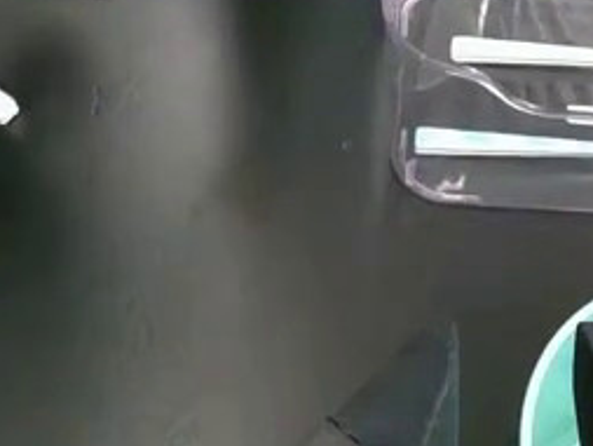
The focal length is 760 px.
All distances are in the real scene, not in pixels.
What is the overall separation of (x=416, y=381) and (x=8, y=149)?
1.119 feet

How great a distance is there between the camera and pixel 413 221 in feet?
1.168

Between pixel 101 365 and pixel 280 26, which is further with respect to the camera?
pixel 280 26

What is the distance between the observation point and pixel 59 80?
408 millimetres

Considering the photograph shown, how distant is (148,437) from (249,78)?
0.604ft

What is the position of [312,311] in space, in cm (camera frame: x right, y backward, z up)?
(0.8, -33.6, -3.8)

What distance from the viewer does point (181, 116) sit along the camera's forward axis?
0.394 meters

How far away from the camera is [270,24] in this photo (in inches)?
16.63

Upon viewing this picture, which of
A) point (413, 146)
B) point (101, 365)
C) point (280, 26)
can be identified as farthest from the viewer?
point (280, 26)

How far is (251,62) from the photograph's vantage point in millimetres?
409

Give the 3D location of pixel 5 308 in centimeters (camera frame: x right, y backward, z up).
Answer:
(-11.7, -34.6, -3.5)

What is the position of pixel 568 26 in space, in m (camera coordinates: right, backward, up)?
(0.154, -0.413, 0.112)

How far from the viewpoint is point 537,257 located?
34.3 cm

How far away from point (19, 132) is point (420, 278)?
20.2 cm

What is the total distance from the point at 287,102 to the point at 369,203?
7.2 centimetres

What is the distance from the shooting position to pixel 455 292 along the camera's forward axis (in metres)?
0.336

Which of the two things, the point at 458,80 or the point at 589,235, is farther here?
the point at 458,80

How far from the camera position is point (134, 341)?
1.097 ft

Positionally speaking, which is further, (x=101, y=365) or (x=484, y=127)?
(x=484, y=127)

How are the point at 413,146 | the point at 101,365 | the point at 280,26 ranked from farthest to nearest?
the point at 280,26, the point at 413,146, the point at 101,365

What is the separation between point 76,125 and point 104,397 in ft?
0.452

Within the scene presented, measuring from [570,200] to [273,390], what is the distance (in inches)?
6.53

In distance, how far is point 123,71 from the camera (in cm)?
40.9
